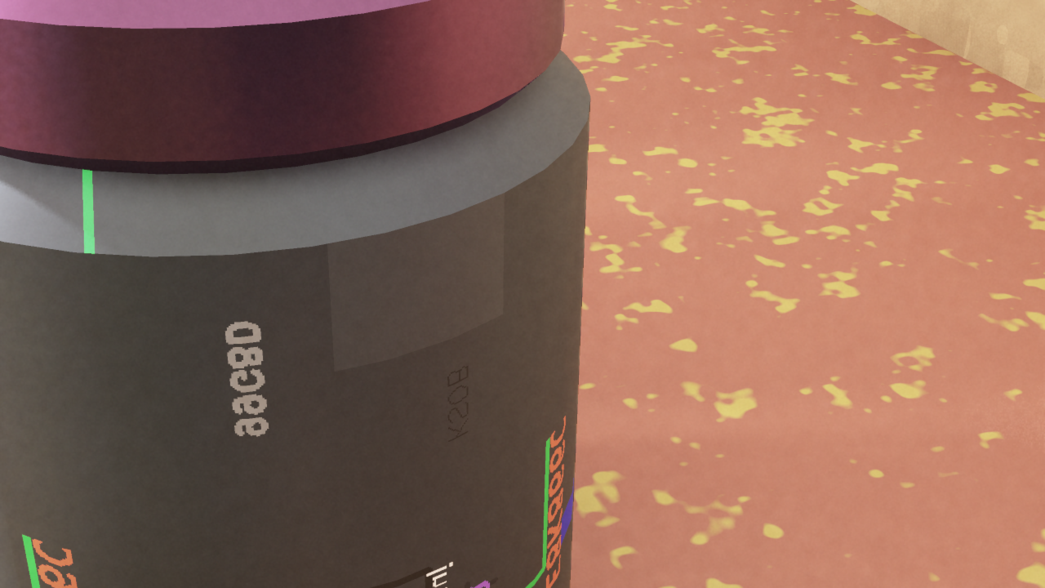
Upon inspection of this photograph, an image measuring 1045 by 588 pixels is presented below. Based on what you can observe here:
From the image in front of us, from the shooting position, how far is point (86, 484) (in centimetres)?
12.7

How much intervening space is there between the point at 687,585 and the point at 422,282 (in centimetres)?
15.3

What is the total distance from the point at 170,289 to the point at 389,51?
0.026 meters

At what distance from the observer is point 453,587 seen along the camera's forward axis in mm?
143

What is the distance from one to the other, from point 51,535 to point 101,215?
0.034m

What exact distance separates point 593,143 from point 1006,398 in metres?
0.165

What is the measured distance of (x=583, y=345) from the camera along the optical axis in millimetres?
335

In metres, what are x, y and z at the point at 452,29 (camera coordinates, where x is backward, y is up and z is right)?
(-0.119, 0.022, -0.006)

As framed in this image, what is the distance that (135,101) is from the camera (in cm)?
11.2

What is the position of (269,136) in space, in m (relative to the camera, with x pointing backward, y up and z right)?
(-0.115, 0.013, -0.020)

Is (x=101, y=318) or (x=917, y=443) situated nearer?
(x=101, y=318)

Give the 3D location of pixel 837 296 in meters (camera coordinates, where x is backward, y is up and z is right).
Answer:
(-0.358, -0.001, 0.079)

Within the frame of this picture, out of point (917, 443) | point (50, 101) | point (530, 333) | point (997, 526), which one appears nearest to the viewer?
point (50, 101)

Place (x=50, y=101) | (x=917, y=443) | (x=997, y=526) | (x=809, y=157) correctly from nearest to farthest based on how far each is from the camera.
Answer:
(x=50, y=101), (x=997, y=526), (x=917, y=443), (x=809, y=157)

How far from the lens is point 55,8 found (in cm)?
11.0

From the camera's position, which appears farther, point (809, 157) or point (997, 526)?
point (809, 157)

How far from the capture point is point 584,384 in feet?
1.052

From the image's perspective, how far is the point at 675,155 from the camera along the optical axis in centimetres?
43.3

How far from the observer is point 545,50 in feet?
0.435

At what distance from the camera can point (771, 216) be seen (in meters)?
0.397

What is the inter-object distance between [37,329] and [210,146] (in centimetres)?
2.3

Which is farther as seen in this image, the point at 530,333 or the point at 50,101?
the point at 530,333

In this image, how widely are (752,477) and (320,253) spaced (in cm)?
18.9
